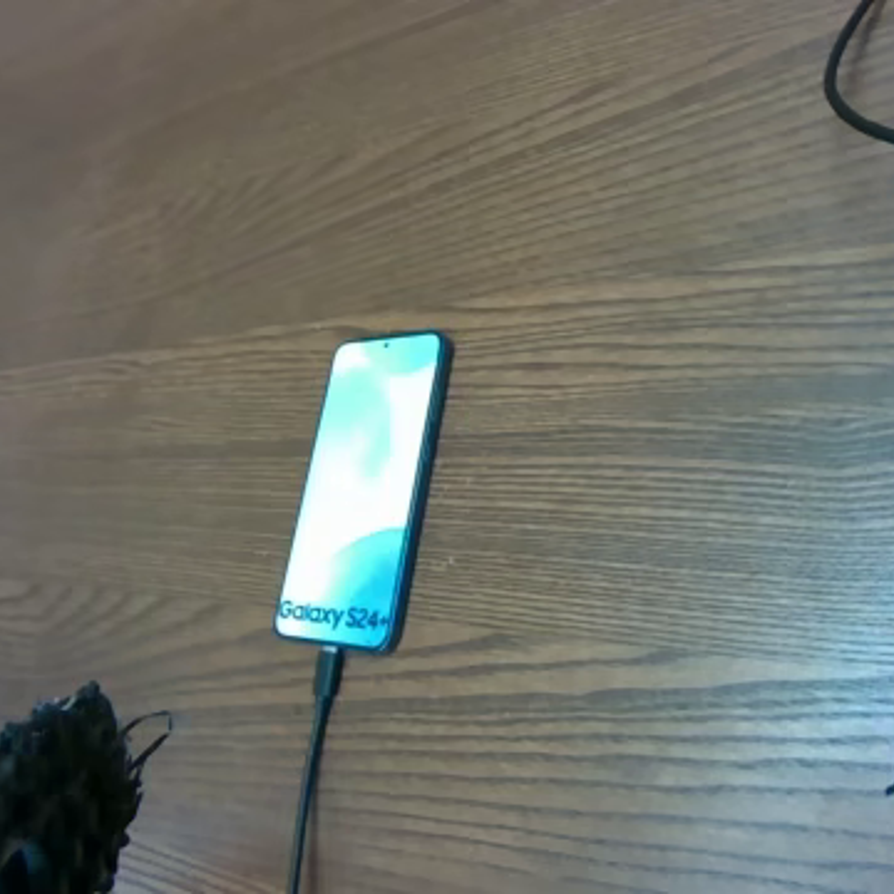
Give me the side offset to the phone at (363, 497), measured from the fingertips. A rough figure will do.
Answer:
Maybe 9 cm left.
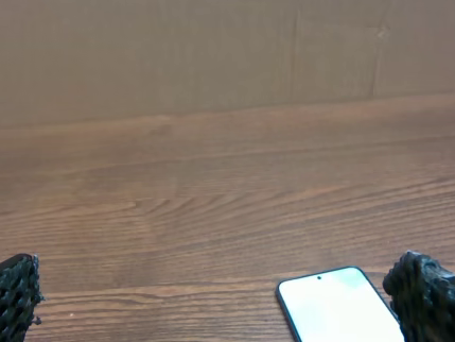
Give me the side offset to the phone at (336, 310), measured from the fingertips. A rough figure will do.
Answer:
Maybe 10 cm right.
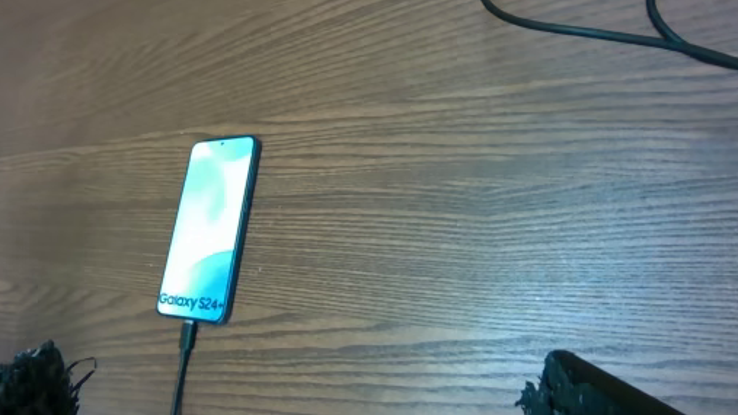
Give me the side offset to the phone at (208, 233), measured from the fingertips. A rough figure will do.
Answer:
Maybe 9 cm left.
